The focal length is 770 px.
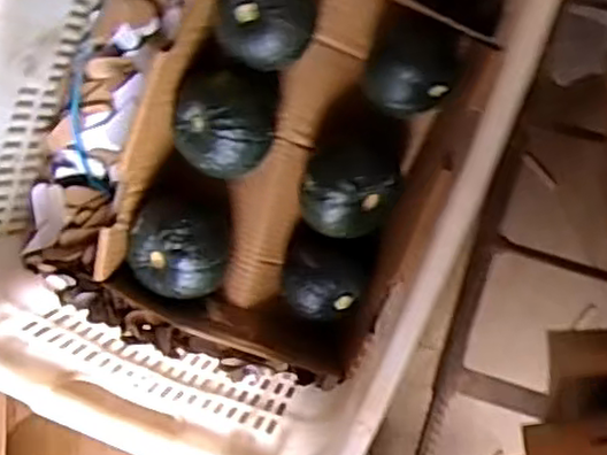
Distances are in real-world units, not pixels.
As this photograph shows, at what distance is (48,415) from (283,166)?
11.51 inches

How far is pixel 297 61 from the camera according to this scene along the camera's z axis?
69.4cm

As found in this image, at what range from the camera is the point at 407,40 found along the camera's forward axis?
664mm

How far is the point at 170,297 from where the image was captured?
0.71 meters

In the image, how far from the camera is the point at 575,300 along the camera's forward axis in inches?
34.28

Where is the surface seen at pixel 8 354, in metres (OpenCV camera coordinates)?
(-0.252, 0.109, 0.687)

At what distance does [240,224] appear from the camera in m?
0.73

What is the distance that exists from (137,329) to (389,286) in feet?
0.90

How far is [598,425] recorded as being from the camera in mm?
642

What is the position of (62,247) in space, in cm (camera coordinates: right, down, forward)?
(-24.2, 2.0, 80.0)

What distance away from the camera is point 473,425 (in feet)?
3.15

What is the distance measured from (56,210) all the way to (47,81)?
0.426 ft

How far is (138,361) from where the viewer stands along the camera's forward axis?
0.79m

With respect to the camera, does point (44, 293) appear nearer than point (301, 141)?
No

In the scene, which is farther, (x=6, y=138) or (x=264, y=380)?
(x=264, y=380)

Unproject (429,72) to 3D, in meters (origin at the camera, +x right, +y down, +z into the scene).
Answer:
(0.111, -0.136, 0.674)

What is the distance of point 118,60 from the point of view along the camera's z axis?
773 mm

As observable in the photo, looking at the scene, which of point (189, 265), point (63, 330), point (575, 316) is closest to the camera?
point (189, 265)

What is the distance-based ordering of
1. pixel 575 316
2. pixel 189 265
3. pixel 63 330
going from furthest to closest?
1. pixel 575 316
2. pixel 63 330
3. pixel 189 265

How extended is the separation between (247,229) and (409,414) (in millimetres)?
335

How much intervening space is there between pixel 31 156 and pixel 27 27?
0.14 metres

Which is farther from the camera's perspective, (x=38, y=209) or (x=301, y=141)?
(x=38, y=209)

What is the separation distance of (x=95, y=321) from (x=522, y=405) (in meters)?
0.44
